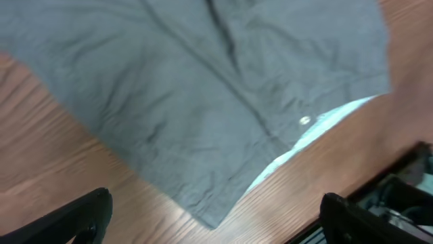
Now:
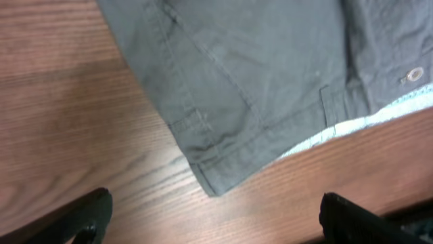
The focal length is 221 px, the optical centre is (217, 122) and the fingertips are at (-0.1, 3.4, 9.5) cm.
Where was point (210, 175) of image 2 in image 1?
[205, 218]
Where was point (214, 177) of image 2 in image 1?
[208, 218]
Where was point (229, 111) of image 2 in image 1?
[203, 178]
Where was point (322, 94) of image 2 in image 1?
[256, 148]
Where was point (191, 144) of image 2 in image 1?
[188, 204]
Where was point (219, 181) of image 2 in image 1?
[212, 220]
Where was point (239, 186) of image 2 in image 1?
[228, 217]
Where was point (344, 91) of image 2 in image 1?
[268, 141]
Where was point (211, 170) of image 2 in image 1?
[205, 214]
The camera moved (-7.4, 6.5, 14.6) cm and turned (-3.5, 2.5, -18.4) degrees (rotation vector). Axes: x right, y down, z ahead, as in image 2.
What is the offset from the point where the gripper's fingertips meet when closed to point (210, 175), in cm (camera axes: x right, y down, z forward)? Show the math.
In image 1: (205, 218)
Lens distortion: small
Corrected for the turn = (205, 218) rotated by (3.5, -2.5, 18.4) degrees = (169, 193)
Disparity in x = 169 - 210 = -41 px
Pixels from centre = 169 - 217 = -48 px
Depth = (focal length * move right - pixels from centre * move ahead) / disparity = (221 * (-7.4) - (-48) * 14.6) / (-41) = (-1635.4 - (-700.8)) / (-41) = -934.6 / (-41) = 22.8 cm
Right of the camera = (x - centre x) * depth / focal length = (210 - 217) * 22.8 / 221 = -0.7 cm
Down from the camera = (y - centre y) * depth / focal length = (175 - 122) * 22.8 / 221 = 5.5 cm
Offset = (right, down, depth) - fingertips = (-0.7, 5.5, 22.8) - (-0.1, 3.4, 9.5) = (-0.6, 2.1, 13.3) cm
Would the fingertips close on that exact spot? no
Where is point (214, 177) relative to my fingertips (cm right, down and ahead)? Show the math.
In image 1: (208, 218)
Lens distortion: small
Corrected for the turn = (208, 218) rotated by (3.5, -2.5, 18.4) degrees = (172, 194)
Disparity in x = 172 - 214 = -42 px
Pixels from centre = 172 - 217 = -45 px
Depth = (focal length * move right - pixels from centre * move ahead) / disparity = (221 * (-7.4) - (-45) * 14.6) / (-42) = (-1635.4 - (-657)) / (-42) = -978.4 / (-42) = 23.3 cm
Right of the camera = (x - centre x) * depth / focal length = (214 - 217) * 23.3 / 221 = -0.3 cm
Down from the camera = (y - centre y) * depth / focal length = (177 - 122) * 23.3 / 221 = 5.8 cm
Offset = (right, down, depth) - fingertips = (-0.3, 5.8, 23.3) - (-0.1, 3.4, 9.5) = (-0.2, 2.4, 13.8) cm
Would the fingertips close on that exact spot? no
